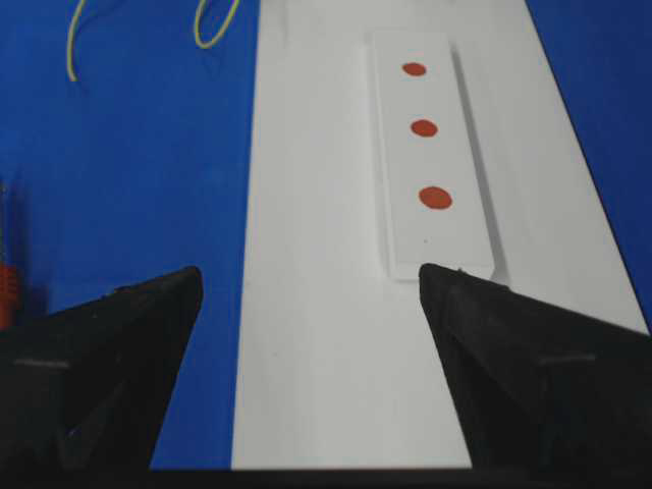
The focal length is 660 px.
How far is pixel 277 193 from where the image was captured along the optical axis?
409 millimetres

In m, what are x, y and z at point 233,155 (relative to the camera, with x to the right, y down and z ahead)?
(-0.056, -0.063, 0.424)

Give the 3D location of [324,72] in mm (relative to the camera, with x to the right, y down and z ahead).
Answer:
(2, -131, 478)

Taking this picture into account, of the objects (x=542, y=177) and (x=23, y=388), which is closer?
(x=23, y=388)

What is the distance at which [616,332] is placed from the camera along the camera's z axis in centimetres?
9.6

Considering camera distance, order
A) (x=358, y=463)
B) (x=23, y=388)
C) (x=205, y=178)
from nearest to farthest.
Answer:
(x=23, y=388)
(x=358, y=463)
(x=205, y=178)

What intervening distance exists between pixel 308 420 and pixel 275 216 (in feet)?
0.428

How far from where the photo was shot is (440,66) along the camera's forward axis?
0.456 metres

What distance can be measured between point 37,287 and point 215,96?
7.06 inches

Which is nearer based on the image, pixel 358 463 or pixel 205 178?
pixel 358 463

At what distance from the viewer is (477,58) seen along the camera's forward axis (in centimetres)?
49.0

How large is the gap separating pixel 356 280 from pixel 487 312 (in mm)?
257

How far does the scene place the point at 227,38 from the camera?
1.634 ft

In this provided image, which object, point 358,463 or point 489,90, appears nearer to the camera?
point 358,463

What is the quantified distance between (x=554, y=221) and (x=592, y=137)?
89 mm

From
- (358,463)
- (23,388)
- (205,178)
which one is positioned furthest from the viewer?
(205,178)

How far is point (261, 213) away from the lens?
1.304ft

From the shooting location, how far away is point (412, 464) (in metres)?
0.307

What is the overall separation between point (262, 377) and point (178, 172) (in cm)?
15.1

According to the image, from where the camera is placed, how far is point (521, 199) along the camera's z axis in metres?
0.405

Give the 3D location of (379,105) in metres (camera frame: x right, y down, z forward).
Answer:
(0.038, -0.098, 0.433)

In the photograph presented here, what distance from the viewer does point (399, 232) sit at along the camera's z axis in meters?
0.378
